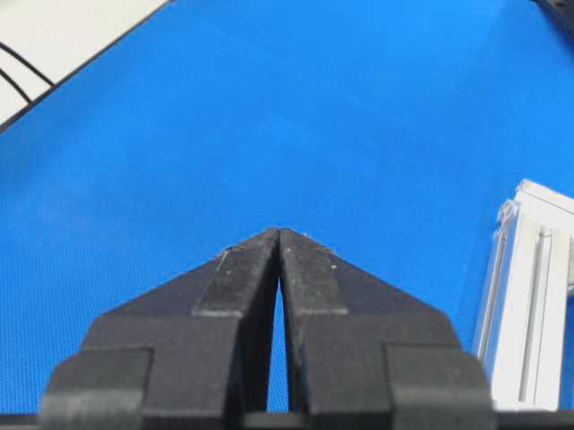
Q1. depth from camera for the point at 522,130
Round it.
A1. 40 centimeters

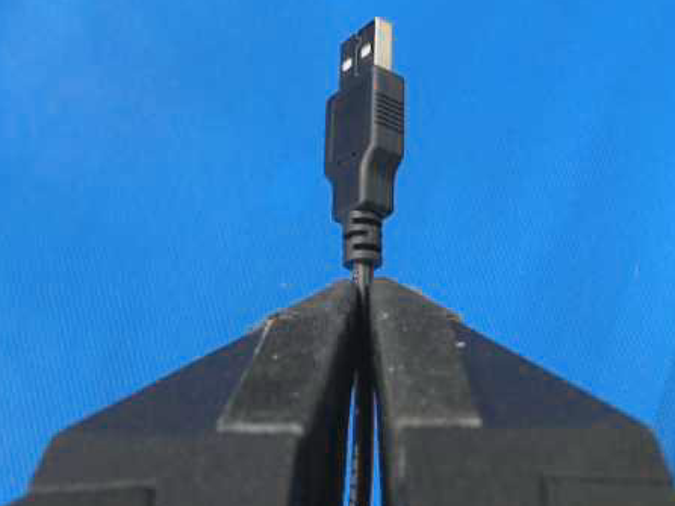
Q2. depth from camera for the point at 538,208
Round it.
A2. 28 centimeters

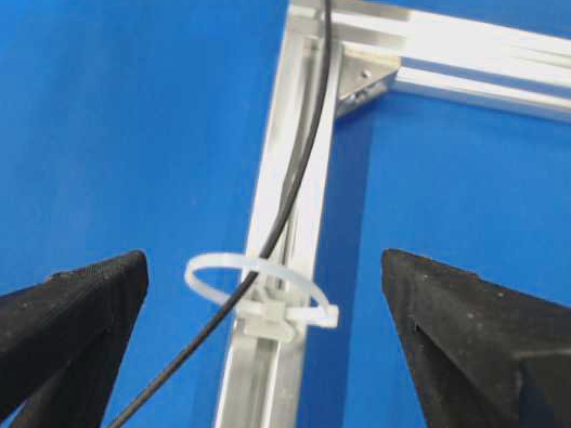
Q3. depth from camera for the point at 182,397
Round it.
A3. 28 centimeters

